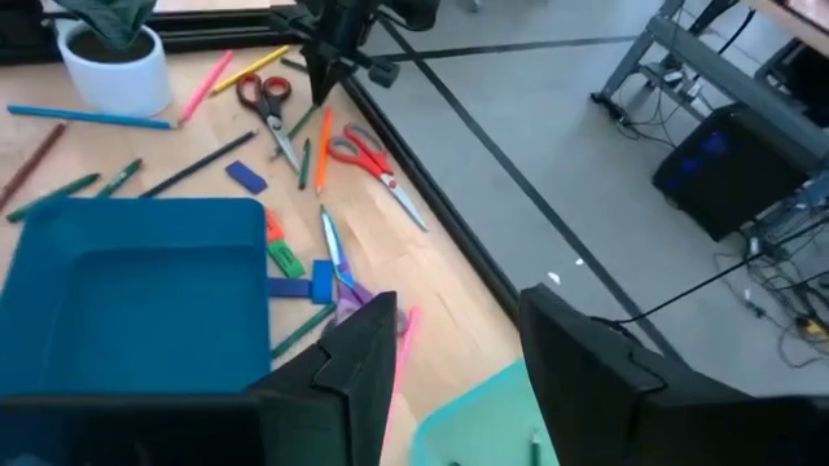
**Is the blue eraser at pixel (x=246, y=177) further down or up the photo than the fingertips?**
up

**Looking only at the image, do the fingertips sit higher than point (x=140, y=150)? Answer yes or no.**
no

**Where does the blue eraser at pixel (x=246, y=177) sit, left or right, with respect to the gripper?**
left

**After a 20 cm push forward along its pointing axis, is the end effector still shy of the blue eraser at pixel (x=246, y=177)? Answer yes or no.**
yes

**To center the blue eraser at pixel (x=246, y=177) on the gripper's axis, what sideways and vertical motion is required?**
left by 21.3 cm, down by 5.5 cm

